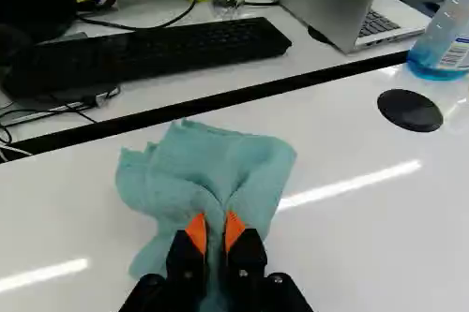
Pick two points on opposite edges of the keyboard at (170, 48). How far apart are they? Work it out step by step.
Real size: about 43.9 cm
Edges: (4, 77), (279, 30)
Size in pixels = sqrt((279 - 4)^2 + (77 - 30)^2) = 279 px
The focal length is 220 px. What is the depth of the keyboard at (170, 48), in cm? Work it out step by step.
Distance = focal length * real size / size in pixels = 220 * 43.9 / 279 = 34.6 cm
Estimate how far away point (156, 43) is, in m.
0.364
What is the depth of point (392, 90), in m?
0.347
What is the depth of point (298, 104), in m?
0.335
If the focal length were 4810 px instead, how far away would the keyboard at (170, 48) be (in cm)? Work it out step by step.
Distance = focal length * real size / size in pixels = 4810 * 43.9 / 279 = 756.8 cm
